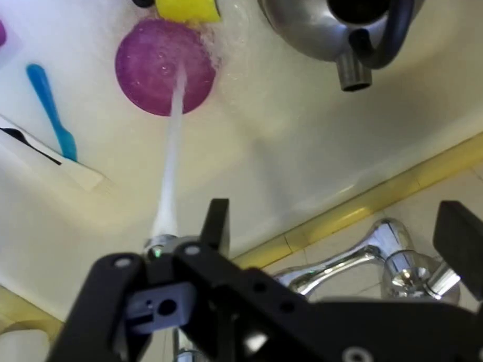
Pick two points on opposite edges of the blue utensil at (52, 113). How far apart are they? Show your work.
Real size: about 14.5 cm
Opposite edges: (32, 64), (73, 160)
Size in pixels = sqrt((73 - 32)^2 + (160 - 64)^2) = 104 px
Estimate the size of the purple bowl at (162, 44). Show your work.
Real size: about 11.7 cm
Opposite edges: (117, 54), (212, 82)
Size in pixels = sqrt((212 - 117)^2 + (82 - 54)^2) = 99 px
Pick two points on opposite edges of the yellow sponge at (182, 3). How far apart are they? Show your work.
Real size: about 7.1 cm
Opposite edges: (156, 3), (215, 3)
Size in pixels = 215 - 156 = 59 px
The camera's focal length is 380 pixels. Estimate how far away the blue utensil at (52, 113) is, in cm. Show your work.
Depth = focal length * real size / size in pixels = 380 * 14.5 / 104 = 53.0 cm
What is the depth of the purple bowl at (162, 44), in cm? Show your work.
Depth = focal length * real size / size in pixels = 380 * 11.7 / 99 = 44.9 cm
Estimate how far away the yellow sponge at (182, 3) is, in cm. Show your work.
Depth = focal length * real size / size in pixels = 380 * 7.1 / 59 = 45.7 cm
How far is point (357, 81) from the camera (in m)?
0.417
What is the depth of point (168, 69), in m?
0.474
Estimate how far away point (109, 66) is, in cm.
51.0
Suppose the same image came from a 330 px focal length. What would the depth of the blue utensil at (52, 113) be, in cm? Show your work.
Depth = focal length * real size / size in pixels = 330 * 14.5 / 104 = 46.0 cm
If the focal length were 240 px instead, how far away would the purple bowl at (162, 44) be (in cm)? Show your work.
Depth = focal length * real size / size in pixels = 240 * 11.7 / 99 = 28.4 cm
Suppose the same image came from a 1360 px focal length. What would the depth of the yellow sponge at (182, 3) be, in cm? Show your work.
Depth = focal length * real size / size in pixels = 1360 * 7.1 / 59 = 163.7 cm
